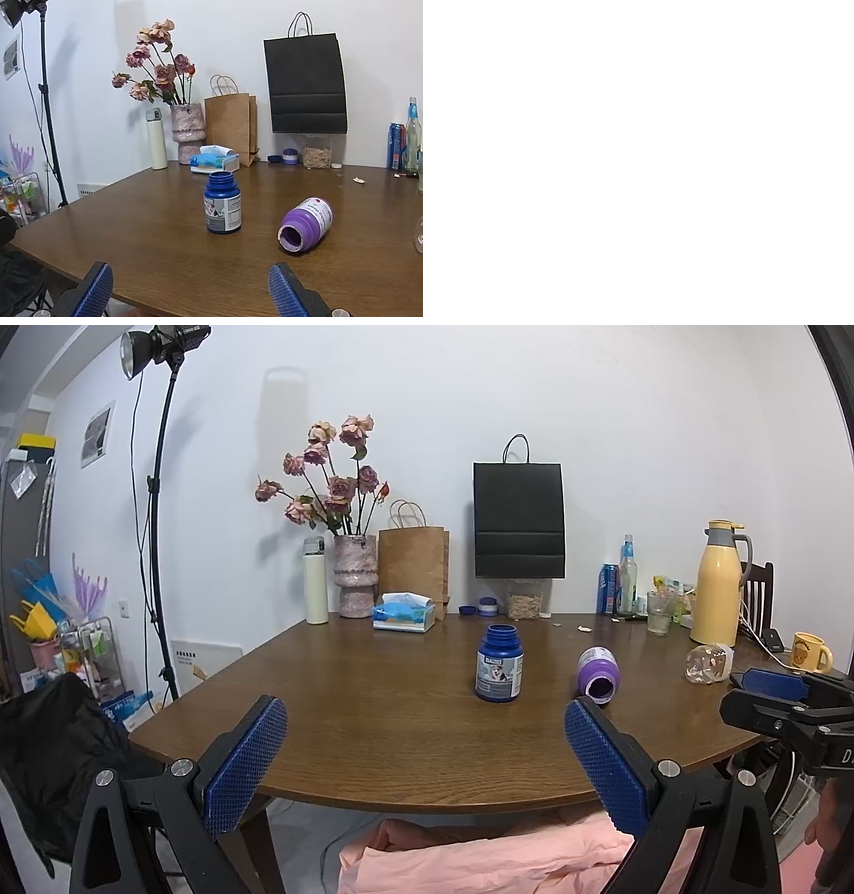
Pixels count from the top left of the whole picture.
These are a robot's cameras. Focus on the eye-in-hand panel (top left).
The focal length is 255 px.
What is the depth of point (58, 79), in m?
1.354
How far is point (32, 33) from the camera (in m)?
1.345
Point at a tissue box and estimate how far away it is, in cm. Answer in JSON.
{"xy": [214, 160], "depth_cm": 79.1}
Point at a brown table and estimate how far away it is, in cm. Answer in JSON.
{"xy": [339, 287], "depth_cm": 25.8}
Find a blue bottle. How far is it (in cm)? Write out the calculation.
Pixel: (222, 202)
Edge pixels: (204, 203), (240, 202)
Size in pixels = √((240 − 204)² + (203 − 202)²) = 36 px
Physical size ≈ 6.2 cm
Distance from the camera = focal length × physical size / size in pixels = 255 × 6.2 / 36 = 43.9 cm
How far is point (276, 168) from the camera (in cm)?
82.3
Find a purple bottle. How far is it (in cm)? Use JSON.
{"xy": [305, 225], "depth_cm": 33.0}
